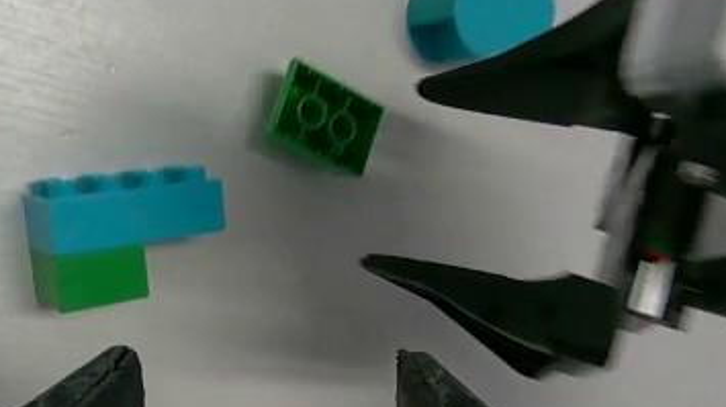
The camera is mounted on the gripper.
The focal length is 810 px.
[request] If someone slid the cyan brick located at [86, 213] over to the green brick located at [80, 281], would it travel up or down in the frame?
[reply] down
[request] Would the green brick located at [80, 281] have to shift to the right or to the left to be centred horizontally in the shot?
[reply] right
[request] Is the cyan brick located at [86, 213] narrow enough to fit between fingers that open to 4.1 cm? Write 1 for yes and 0 for no.
[reply] 1
